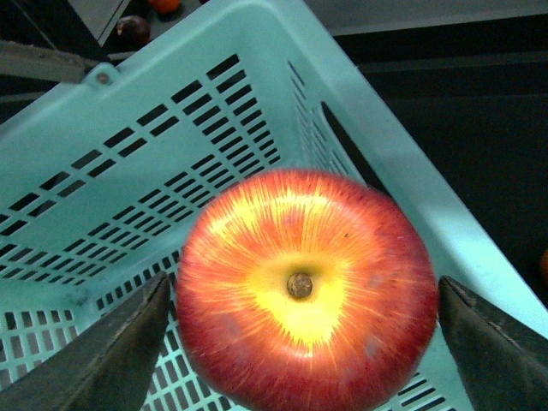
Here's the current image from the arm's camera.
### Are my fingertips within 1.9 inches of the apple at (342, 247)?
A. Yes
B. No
A.

